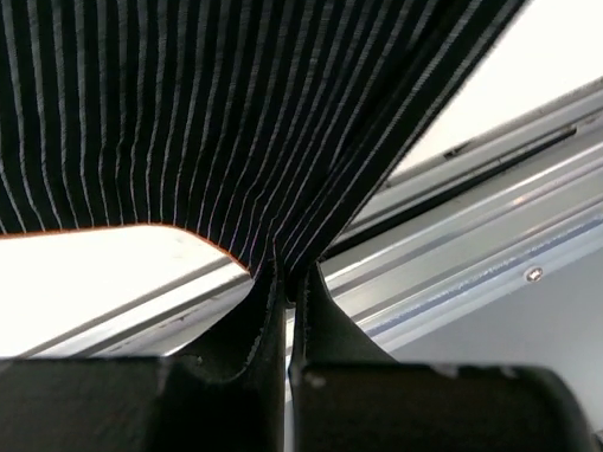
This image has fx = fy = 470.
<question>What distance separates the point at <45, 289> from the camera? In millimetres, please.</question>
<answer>The depth is 174 millimetres.</answer>
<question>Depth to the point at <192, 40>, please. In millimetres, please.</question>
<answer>About 126 millimetres from the camera.</answer>
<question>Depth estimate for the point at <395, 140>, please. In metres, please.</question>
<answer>Its depth is about 0.133 metres.</answer>
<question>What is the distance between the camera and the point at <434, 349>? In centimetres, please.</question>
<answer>29.9 centimetres, roughly.</answer>
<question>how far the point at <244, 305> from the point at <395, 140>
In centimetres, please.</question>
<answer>roughly 6.5 centimetres</answer>
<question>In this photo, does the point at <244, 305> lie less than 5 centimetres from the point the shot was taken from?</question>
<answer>no</answer>
